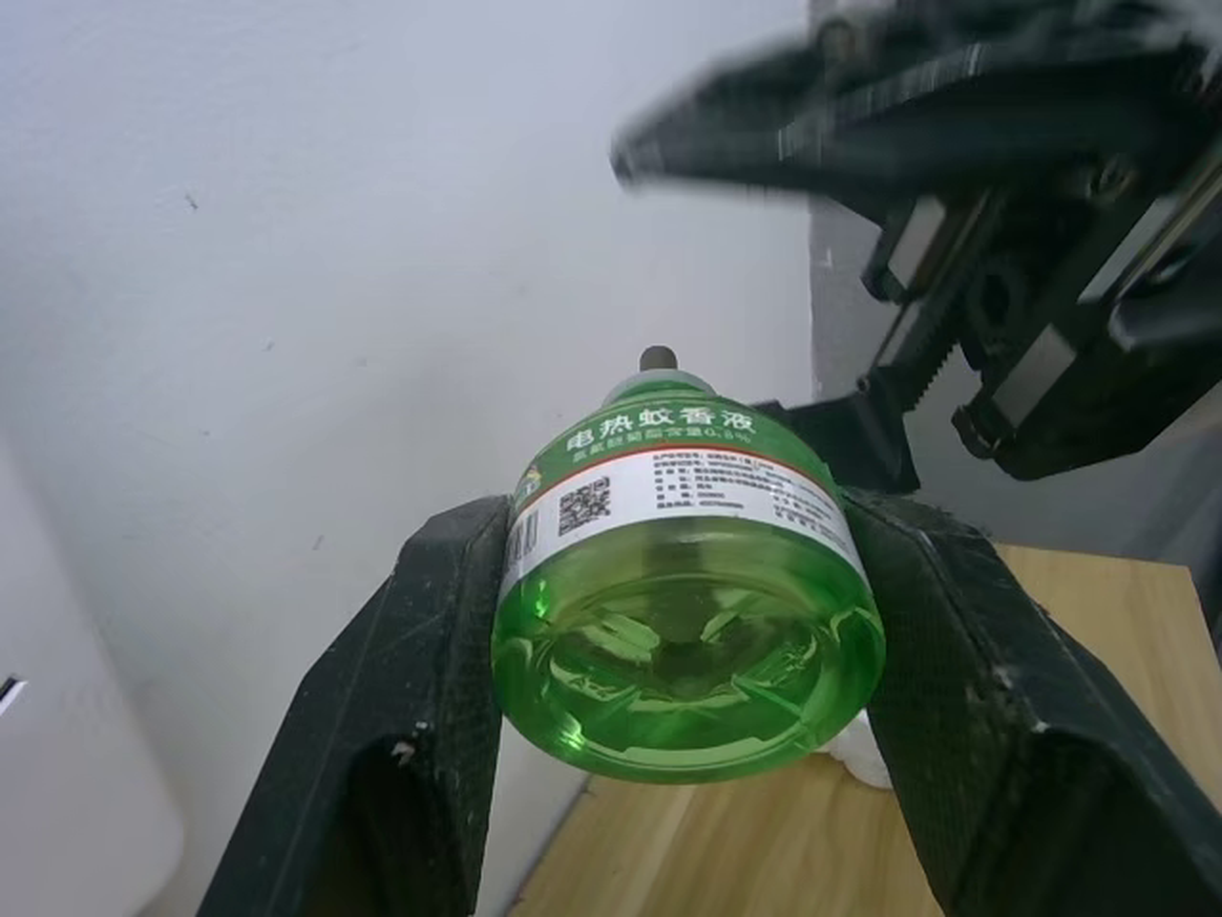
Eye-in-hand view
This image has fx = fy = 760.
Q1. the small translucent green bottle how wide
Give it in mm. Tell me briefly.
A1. Best guess: 45 millimetres.

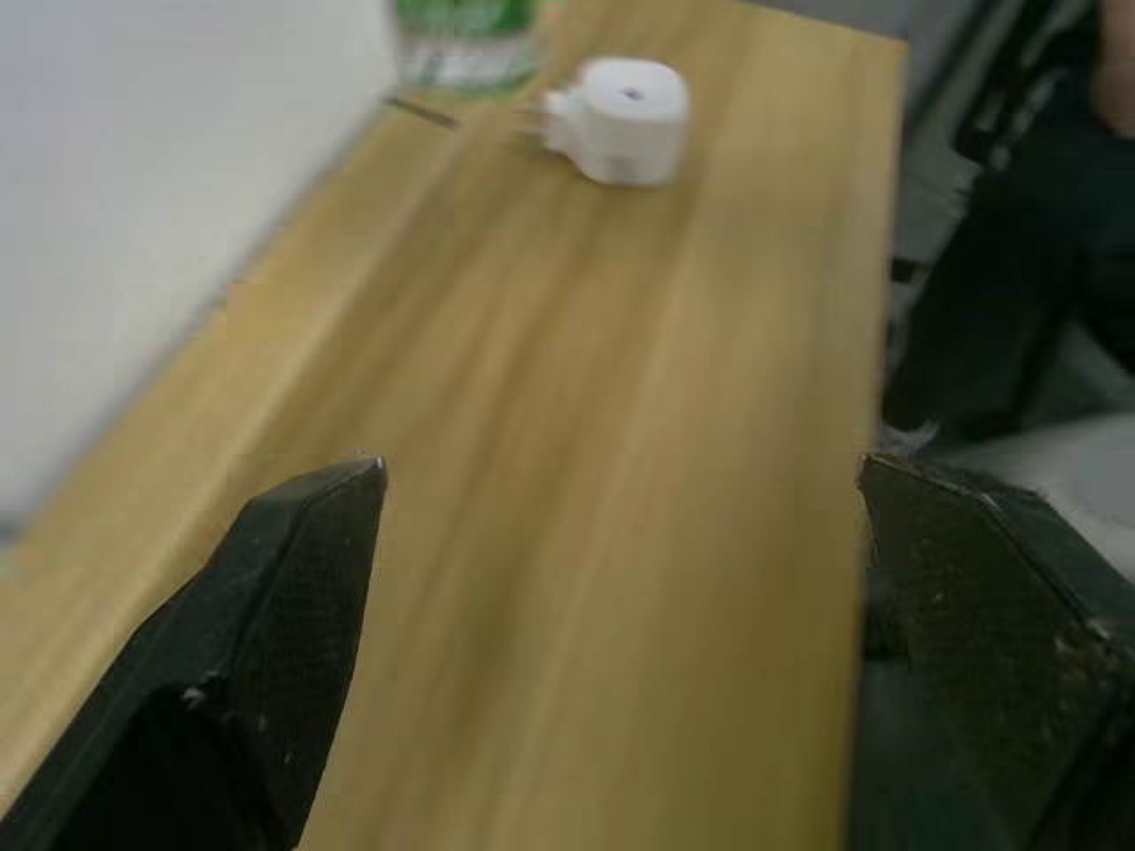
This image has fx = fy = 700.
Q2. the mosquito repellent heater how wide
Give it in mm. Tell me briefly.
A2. Best guess: 77 millimetres.

